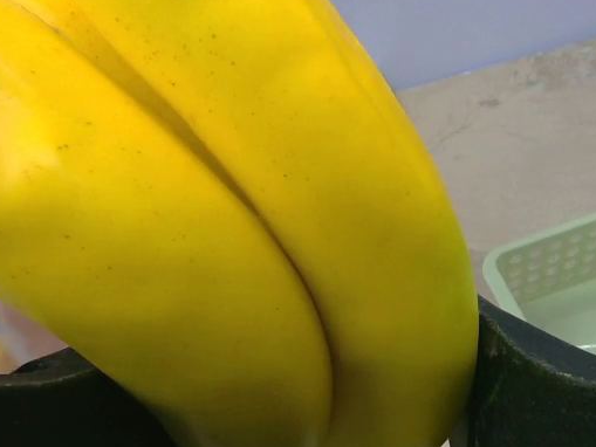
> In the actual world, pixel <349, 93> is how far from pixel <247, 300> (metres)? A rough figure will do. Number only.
0.04
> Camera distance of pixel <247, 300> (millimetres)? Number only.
72
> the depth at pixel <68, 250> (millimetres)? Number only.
66
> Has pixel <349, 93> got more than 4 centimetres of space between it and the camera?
Yes.
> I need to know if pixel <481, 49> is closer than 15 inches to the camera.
No.
